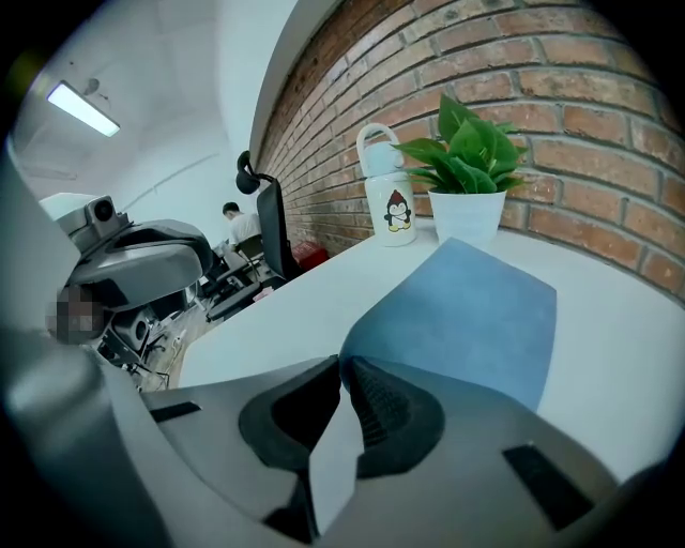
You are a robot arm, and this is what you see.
Checking: how far is point (271, 200) from my camera right now?
=> About 68.2 centimeters
Tell me: point (247, 348) or point (395, 131), which is nearer the camera?
=> Point (247, 348)
What depth does the camera see point (198, 310) at?
=> About 214.1 centimeters
Range to point (315, 137)?
=> About 56.7 centimeters
